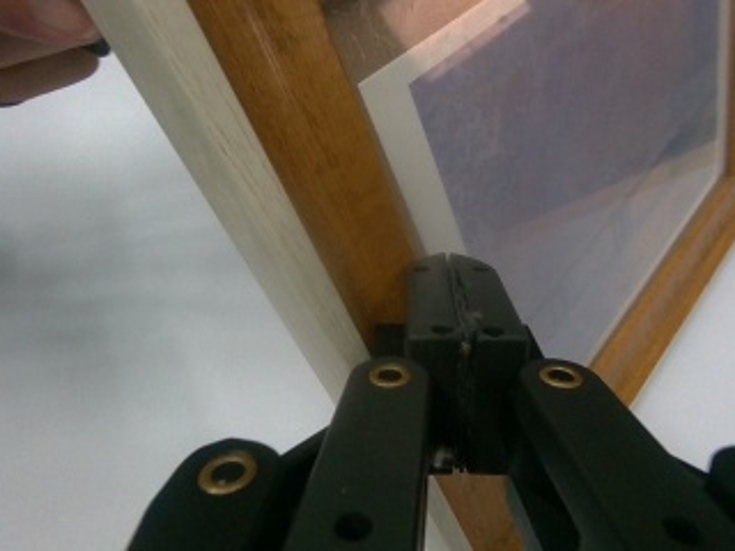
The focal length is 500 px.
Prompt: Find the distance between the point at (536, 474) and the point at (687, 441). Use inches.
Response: 6.2

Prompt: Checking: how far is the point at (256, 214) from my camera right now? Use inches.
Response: 3.4

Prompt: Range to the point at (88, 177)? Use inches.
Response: 12.6

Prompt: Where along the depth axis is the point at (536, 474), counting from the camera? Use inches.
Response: 2.8

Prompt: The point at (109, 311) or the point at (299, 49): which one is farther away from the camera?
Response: point at (109, 311)

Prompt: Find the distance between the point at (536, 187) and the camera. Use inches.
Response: 6.4

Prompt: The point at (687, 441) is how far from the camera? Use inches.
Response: 7.4

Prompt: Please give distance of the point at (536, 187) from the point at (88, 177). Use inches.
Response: 11.1

